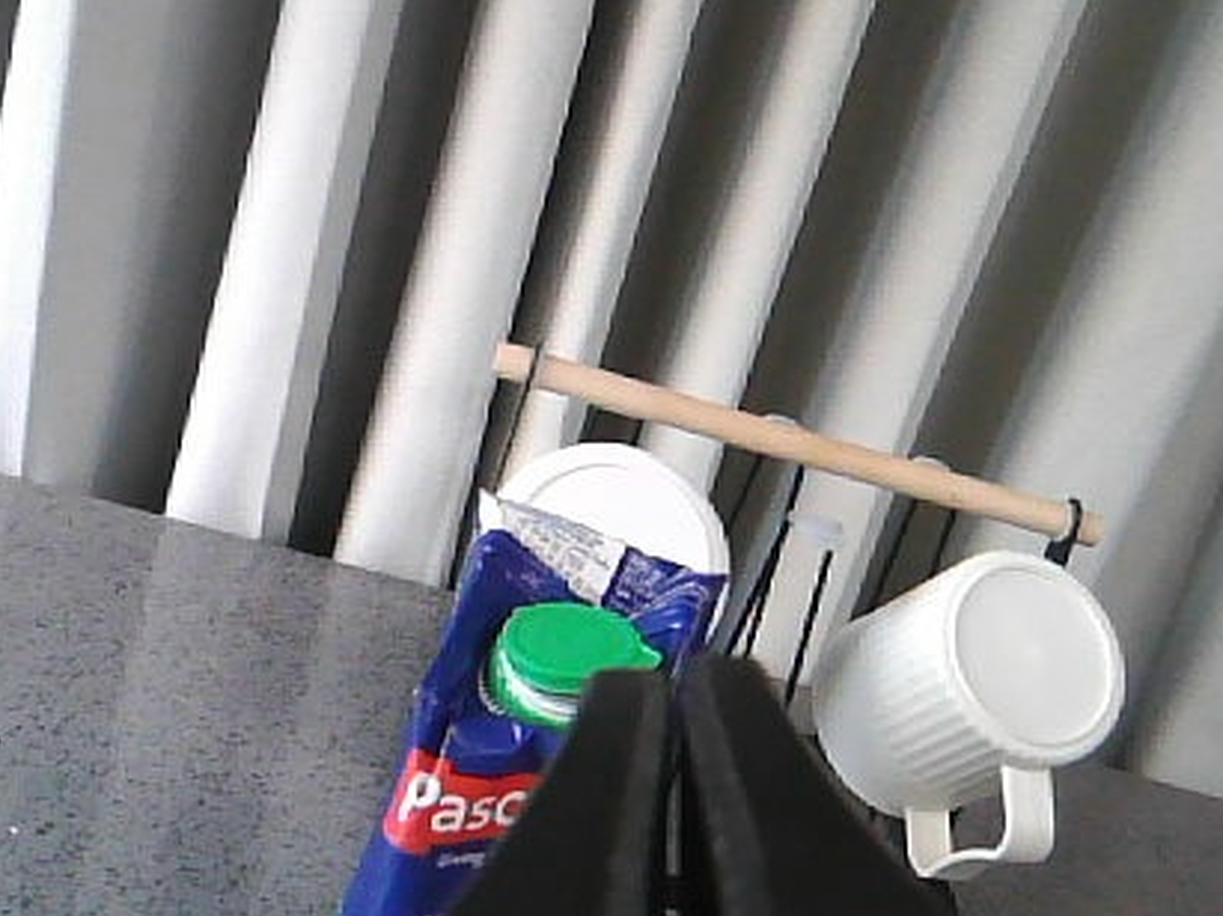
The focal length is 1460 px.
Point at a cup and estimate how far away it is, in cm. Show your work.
Pixel: (980, 679)
Opposite edges: (913, 592), (1052, 838)
Span in the image = √((1052 - 913)² + (838 - 592)²) = 283 px
True span ≈ 9.4 cm
Depth = focal length × true span / span in the image = 1460 × 9.4 / 283 = 48.5 cm
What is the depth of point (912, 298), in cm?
68.1
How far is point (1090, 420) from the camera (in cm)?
70.4
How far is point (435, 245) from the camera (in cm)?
67.8
